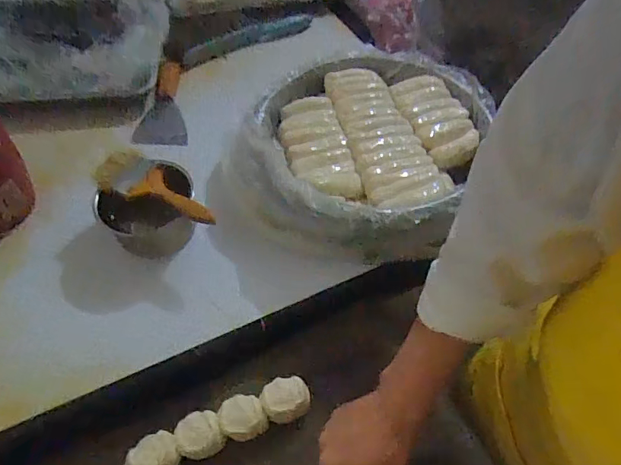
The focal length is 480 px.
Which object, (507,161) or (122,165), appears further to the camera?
(122,165)

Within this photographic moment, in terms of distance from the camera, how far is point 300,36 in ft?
3.344

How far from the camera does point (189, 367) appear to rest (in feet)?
2.002

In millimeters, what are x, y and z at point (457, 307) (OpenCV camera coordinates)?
(132, 66, 432)

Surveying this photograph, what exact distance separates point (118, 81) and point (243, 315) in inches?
20.64

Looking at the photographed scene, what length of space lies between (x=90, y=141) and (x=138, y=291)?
324 mm

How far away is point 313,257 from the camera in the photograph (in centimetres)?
68.6

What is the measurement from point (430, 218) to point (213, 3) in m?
0.707

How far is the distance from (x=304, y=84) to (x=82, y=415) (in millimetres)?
608

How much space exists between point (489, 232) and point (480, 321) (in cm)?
8.1

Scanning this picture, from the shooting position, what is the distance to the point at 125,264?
0.683m

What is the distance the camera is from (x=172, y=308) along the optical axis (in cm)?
65.4

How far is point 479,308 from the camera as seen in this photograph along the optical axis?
42.8 cm

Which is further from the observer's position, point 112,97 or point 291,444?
point 112,97

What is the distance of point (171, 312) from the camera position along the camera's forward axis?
0.649 meters

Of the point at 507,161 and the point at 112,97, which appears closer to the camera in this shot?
the point at 507,161

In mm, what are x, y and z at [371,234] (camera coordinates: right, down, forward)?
(78, 2, 617)

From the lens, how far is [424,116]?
2.486 ft

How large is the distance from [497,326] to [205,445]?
1.173ft

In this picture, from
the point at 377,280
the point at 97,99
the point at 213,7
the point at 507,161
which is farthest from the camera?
the point at 213,7

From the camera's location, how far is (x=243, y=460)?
1.913ft

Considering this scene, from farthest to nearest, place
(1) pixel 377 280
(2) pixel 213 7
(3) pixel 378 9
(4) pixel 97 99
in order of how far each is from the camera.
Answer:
(3) pixel 378 9, (2) pixel 213 7, (4) pixel 97 99, (1) pixel 377 280

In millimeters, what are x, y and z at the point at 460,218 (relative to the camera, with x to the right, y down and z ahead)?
(140, -14, 447)
